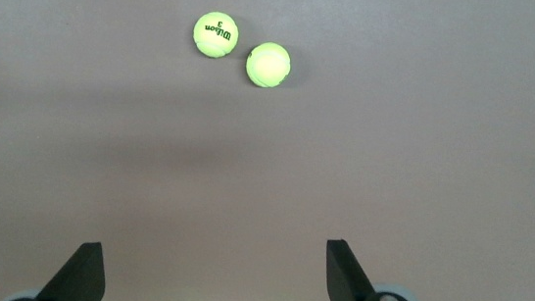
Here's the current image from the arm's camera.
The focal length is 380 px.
How far must the end effector travel sideways and vertically to aim directly at the yellow-green tennis ball seen at [215, 34]? Roughly is fine. Answer: left: 0.02 m, up: 0.12 m
If the end effector travels 0.19 m straight along where it's pointed, does it stop short of the yellow-green tennis ball seen at [215, 34]? (Y/N) Answer: Y
